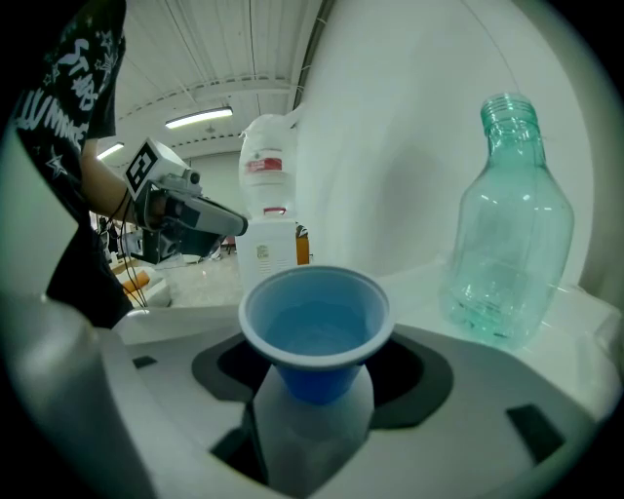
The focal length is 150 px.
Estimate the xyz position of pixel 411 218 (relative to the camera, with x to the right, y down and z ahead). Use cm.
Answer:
(25.2, -7.7, 34.1)

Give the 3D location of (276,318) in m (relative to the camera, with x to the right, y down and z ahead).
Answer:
(-0.027, 0.048, 0.094)

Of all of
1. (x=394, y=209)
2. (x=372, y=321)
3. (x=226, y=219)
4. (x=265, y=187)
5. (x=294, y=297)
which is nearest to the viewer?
(x=372, y=321)

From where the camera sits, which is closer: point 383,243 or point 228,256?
point 383,243

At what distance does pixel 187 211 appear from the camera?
13.8 centimetres

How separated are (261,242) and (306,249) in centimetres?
109.1

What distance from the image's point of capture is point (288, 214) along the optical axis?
702mm

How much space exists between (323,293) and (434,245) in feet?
1.062

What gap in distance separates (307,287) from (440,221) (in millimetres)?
332

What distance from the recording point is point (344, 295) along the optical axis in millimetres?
97

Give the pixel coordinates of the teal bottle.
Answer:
[507, 235]

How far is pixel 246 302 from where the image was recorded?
0.068 meters

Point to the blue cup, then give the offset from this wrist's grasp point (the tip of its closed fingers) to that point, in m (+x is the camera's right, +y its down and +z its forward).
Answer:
(314,332), offset (0.006, 0.013, -0.002)

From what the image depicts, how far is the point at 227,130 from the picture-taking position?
8.965 ft

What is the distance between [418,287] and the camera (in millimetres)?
180

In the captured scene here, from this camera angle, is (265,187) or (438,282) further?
(265,187)

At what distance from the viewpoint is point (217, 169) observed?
3.232 meters

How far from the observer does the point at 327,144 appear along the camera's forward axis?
2.860 ft

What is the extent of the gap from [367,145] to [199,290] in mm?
2510
